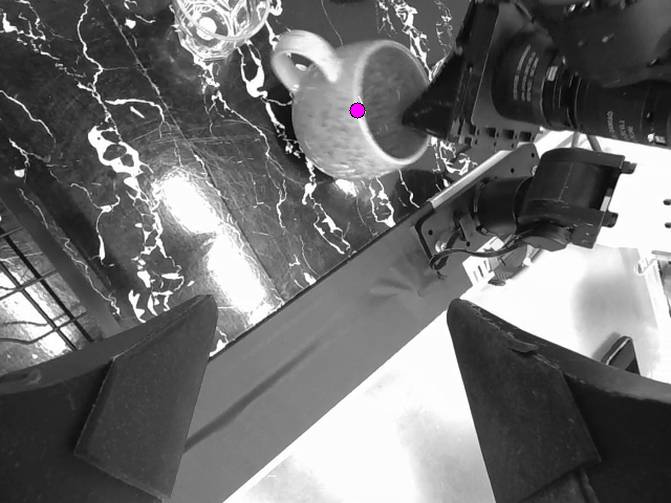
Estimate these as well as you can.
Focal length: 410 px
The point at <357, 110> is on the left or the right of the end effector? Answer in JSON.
{"result": "right"}
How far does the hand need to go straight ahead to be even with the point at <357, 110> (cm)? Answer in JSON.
{"result_cm": 17.9}
